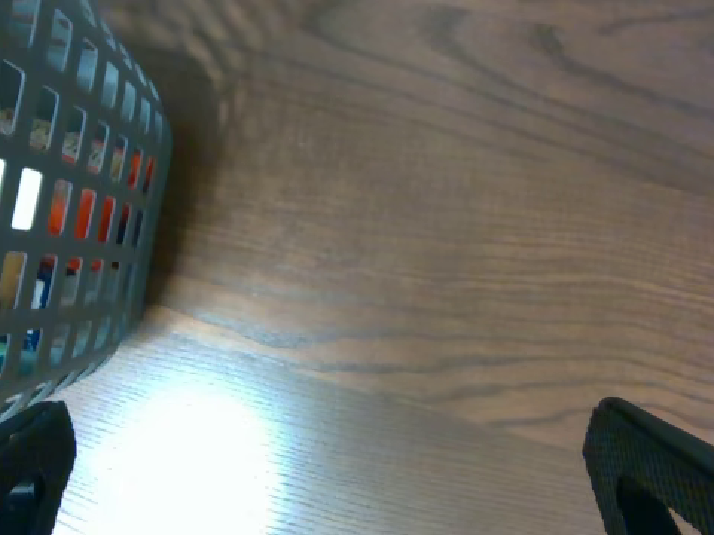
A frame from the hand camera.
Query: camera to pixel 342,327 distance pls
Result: Roughly 353 millimetres.
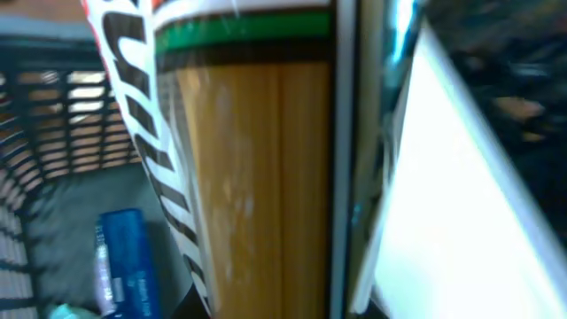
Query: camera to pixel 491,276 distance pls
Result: Roughly 317 millimetres.
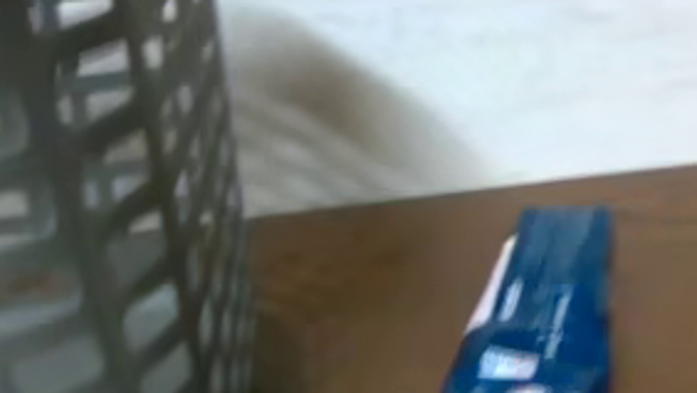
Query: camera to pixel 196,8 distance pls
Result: Roughly 324 millimetres.
